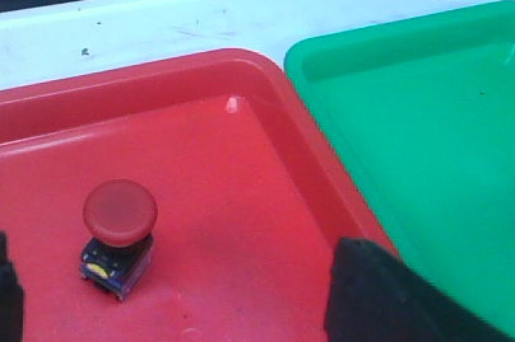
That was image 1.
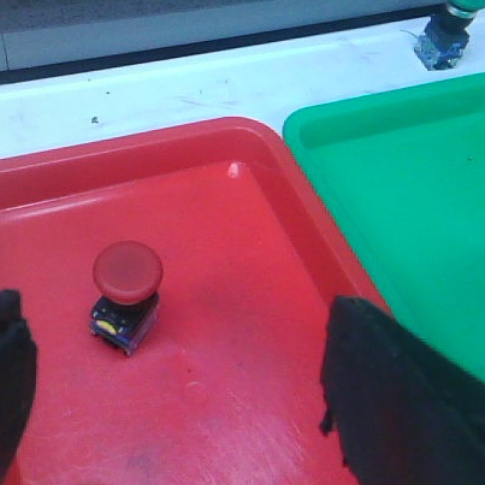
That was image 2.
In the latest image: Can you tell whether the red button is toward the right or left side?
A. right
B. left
B.
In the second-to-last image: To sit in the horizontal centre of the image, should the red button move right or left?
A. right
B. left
A.
